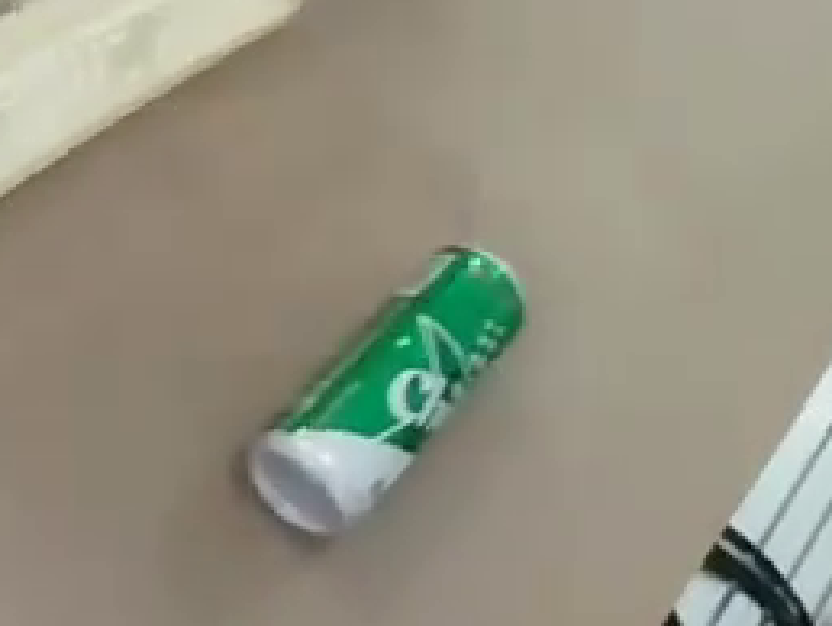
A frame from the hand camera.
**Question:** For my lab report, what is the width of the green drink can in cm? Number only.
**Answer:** 4.6

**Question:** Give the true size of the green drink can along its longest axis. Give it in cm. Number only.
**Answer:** 14.2

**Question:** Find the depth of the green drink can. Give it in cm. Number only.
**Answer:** 41.9

